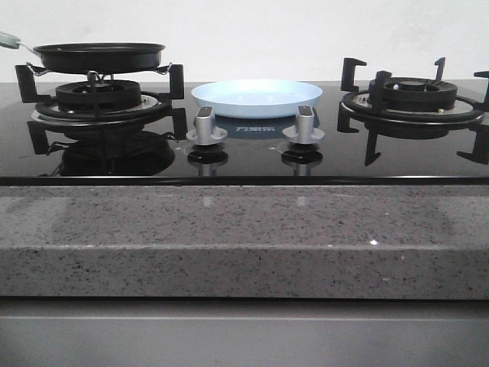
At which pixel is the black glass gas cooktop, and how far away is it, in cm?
(254, 152), 84.9 cm
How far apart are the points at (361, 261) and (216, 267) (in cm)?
9.1
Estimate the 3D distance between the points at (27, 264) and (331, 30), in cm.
69.6
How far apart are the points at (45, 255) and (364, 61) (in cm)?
71.3
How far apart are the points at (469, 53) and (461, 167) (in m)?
0.242
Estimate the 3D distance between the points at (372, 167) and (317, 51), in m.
0.286
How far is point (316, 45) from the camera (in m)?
0.756
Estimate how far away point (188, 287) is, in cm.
24.5
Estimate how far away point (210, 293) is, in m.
0.246
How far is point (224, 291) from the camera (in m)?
0.246
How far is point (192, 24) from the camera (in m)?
0.748
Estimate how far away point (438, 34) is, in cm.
74.8
